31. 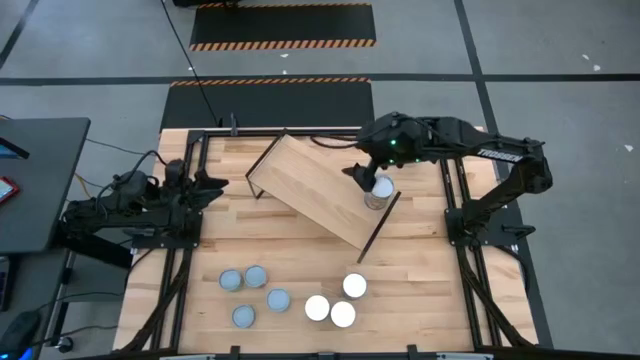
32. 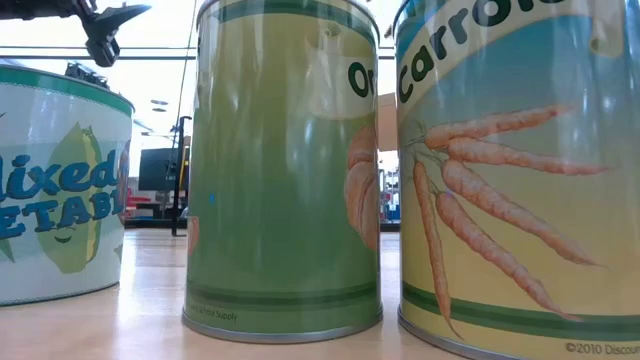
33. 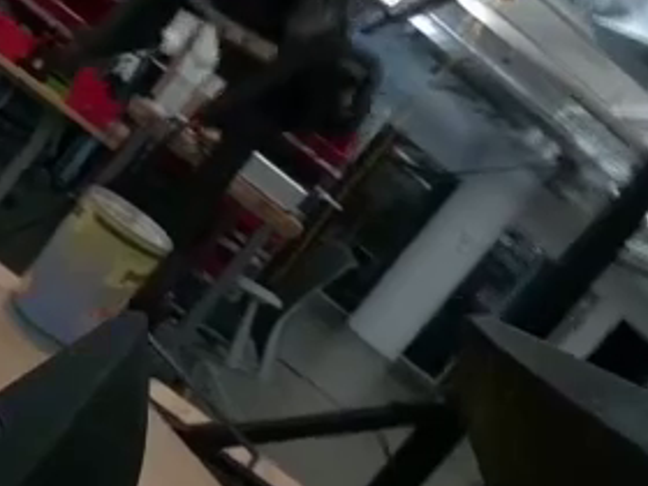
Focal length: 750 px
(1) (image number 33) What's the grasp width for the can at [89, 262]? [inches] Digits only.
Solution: 2.4
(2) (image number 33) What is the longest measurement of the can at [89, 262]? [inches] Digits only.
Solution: 4.0
